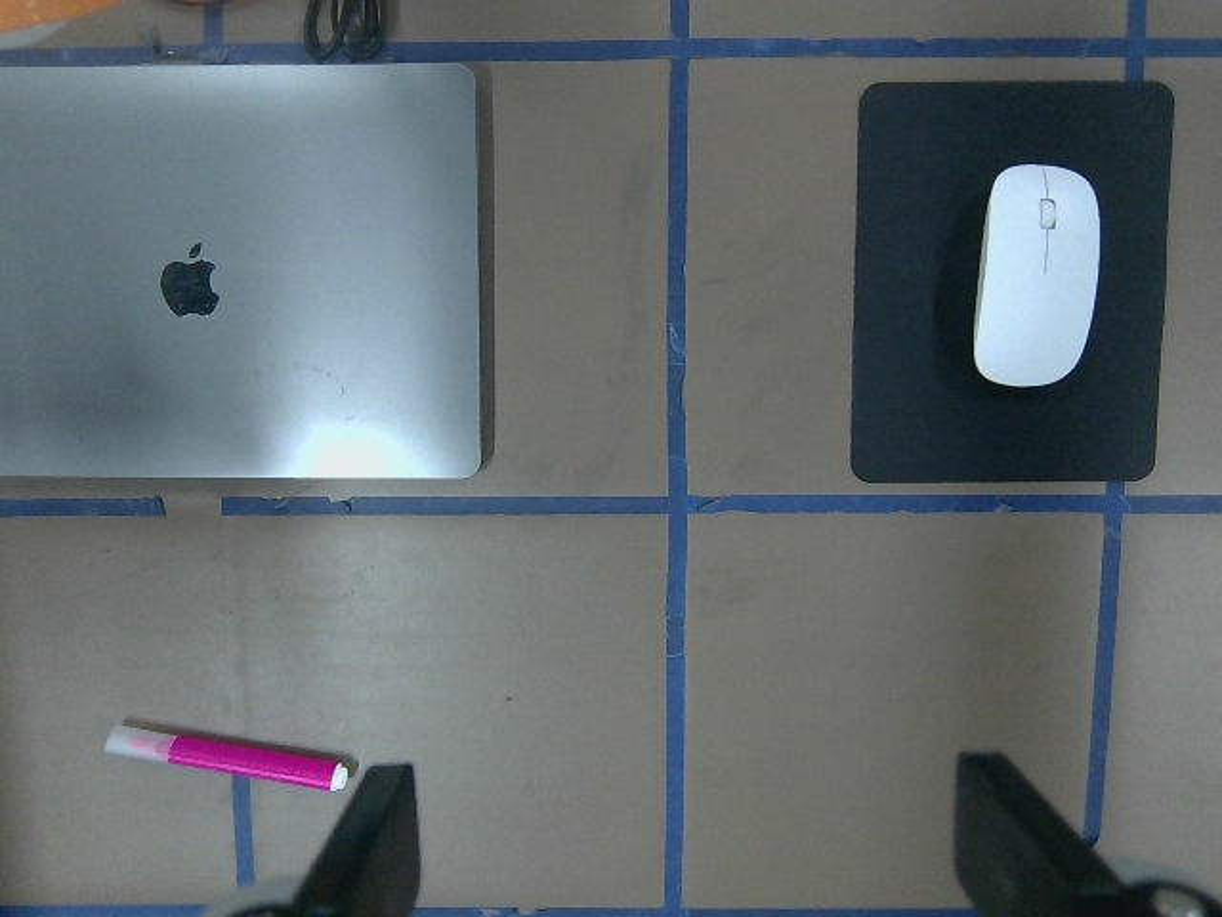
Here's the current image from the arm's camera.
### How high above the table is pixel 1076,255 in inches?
~0.9 inches

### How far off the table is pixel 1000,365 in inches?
~0.7 inches

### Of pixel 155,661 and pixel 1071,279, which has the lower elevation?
pixel 155,661

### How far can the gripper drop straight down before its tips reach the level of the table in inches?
~12.6 inches

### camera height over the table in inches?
~18.6 inches

